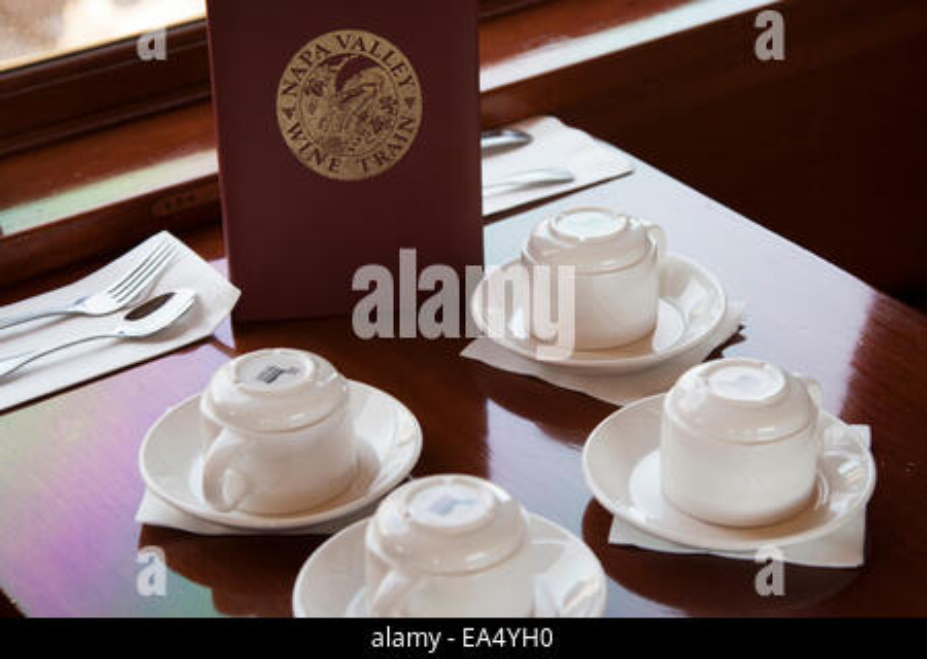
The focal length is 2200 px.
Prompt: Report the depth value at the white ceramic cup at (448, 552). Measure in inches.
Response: Estimated at 40.8 in.

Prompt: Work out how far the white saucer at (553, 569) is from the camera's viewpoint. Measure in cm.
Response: 110.8 cm.

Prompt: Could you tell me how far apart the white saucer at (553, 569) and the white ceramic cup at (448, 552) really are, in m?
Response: Somewhere around 0.089 m.

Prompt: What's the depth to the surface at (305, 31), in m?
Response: Estimated at 1.321 m.

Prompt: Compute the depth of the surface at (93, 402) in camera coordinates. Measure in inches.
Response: 52.2 in, roughly.

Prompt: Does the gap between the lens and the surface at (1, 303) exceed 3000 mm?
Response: No.

